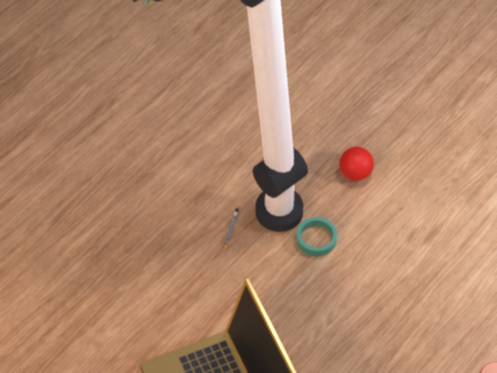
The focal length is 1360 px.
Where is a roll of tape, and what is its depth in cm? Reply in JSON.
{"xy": [314, 249], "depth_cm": 313.5}
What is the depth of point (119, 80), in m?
3.468
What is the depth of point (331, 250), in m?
3.160
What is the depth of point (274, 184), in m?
3.039
